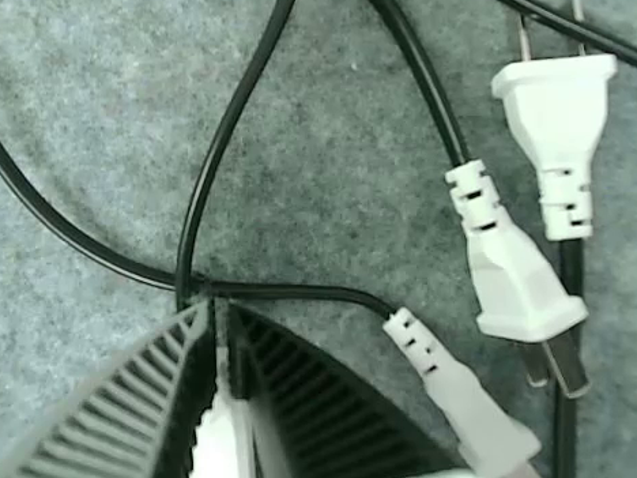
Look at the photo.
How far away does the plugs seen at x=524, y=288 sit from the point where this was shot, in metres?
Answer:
approx. 0.125 m
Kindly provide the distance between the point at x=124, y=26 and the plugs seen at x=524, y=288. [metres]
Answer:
approx. 0.099 m
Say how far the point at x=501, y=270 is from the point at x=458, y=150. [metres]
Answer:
approx. 0.026 m
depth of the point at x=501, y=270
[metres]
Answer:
approx. 0.126 m
